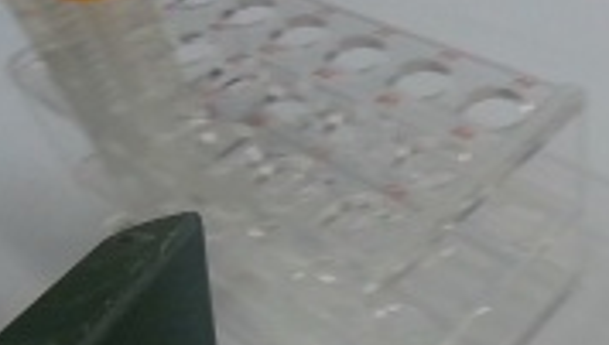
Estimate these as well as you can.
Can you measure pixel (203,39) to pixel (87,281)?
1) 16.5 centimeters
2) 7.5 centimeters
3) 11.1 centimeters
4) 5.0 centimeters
1)

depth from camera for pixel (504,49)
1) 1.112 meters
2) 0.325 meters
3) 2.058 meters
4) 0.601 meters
2)

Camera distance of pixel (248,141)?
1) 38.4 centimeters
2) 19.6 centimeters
2)

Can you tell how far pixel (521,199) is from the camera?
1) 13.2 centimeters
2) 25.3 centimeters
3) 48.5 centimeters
2)

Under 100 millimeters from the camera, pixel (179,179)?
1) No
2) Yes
1)

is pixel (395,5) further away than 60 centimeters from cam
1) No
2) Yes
1)

